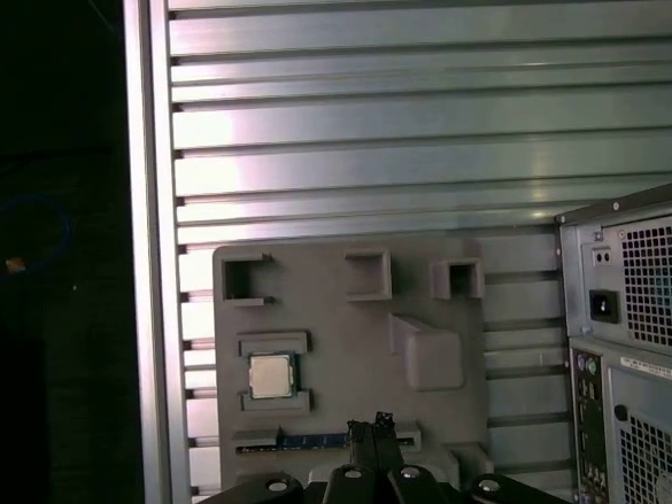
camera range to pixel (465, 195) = 382 millimetres
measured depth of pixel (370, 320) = 369 millimetres
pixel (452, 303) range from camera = 371 millimetres
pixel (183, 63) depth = 390 millimetres
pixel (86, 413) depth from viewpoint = 1199 millimetres
